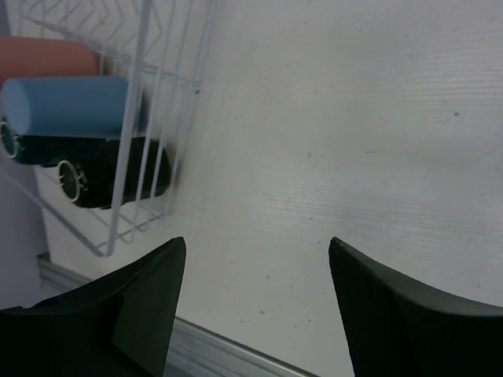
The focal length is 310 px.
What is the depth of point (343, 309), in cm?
12.4
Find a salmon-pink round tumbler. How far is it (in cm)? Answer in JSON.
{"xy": [25, 56], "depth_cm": 37.1}
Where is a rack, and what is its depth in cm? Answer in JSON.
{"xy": [140, 31], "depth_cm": 26.4}
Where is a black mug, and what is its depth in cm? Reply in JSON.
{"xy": [86, 178], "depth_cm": 32.6}
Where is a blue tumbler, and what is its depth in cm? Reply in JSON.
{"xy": [71, 106], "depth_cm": 34.9}
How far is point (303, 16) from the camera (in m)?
0.298
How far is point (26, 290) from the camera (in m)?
0.723
